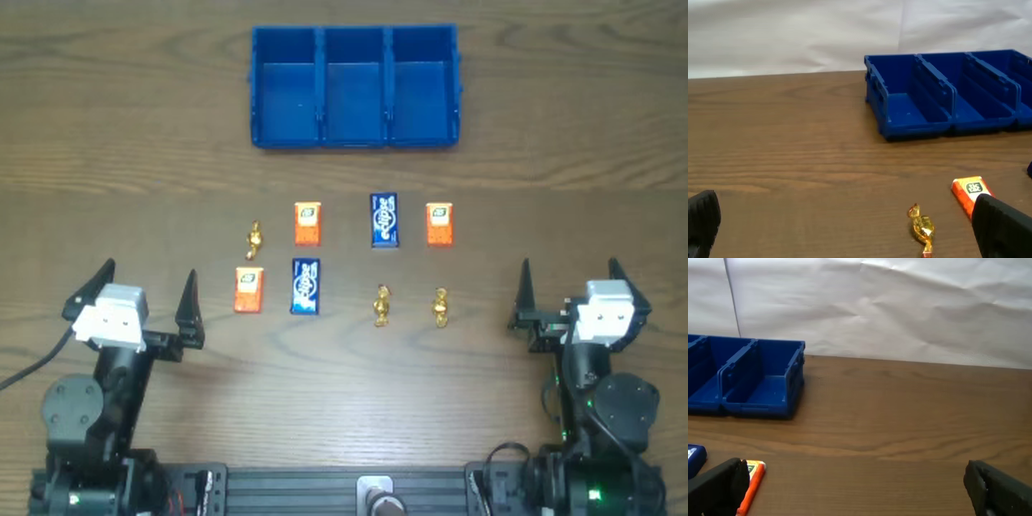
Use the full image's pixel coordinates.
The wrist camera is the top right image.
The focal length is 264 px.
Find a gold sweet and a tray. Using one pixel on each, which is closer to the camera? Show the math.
Gold sweet: pixel (921, 228), depth ~ 25.9 cm
Tray: pixel (968, 91), depth ~ 48.1 cm
Depths: 25.9 < 48.1
Closer: gold sweet
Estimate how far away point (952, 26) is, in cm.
58.0
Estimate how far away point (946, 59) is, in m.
0.495
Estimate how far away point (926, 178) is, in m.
0.332
